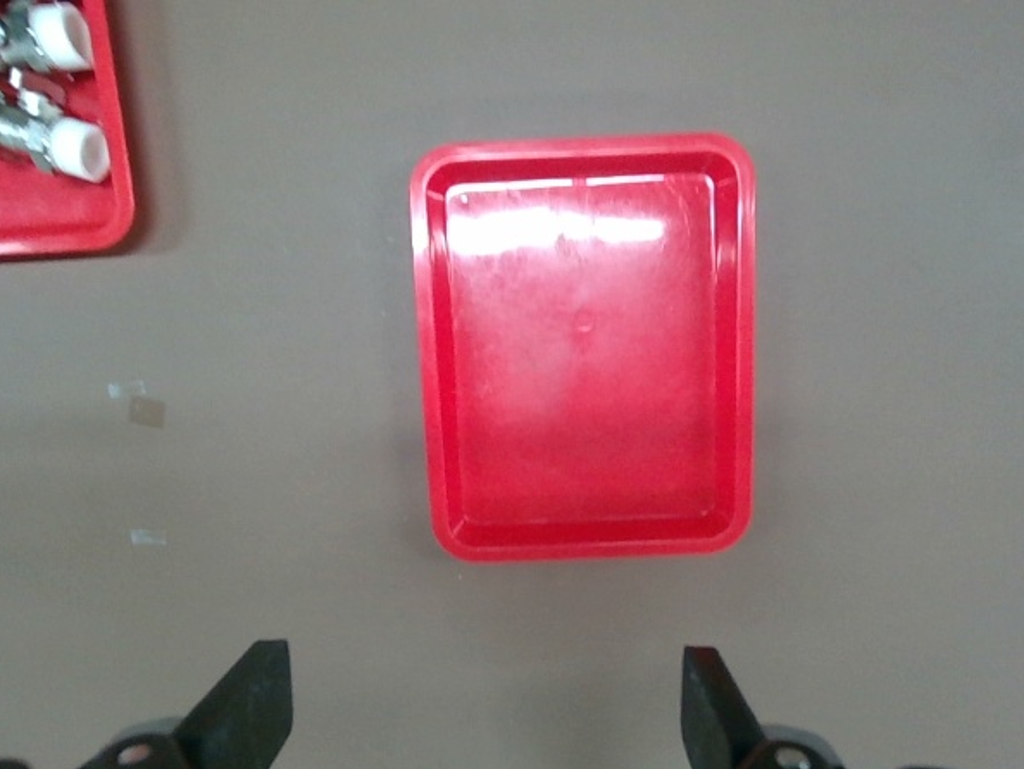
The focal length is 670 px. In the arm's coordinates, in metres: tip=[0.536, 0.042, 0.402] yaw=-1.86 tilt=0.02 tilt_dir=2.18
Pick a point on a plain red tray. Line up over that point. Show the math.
Plain red tray: pixel (585, 266)
Going straight down, the gripper lands at: (526, 422)
Gap right in the picture ≈ 0.049 m
Gap up in the picture ≈ 0.128 m
Picture right, in the arm's axes = (cos(yaw), sin(yaw)) = (cos(-1.86), sin(-1.86)) = (-0.285, -0.958)
Picture up, in the arm's axes = (-sin(yaw), cos(yaw)) = (0.958, -0.285)
Move = gap right × picture right + gap up × picture up = 0.049 × (-0.285, -0.958) + 0.128 × (0.958, -0.285) = (0.109, -0.083) m
Goal = tip + move = (0.536, 0.042) + (0.109, -0.083) = (0.645, -0.041) m
Length of the move = √(0.109² + (-0.083)²) = 0.137 m
Already lined up (within 0.02 m)? 0.137 ≥ 0.02, so no
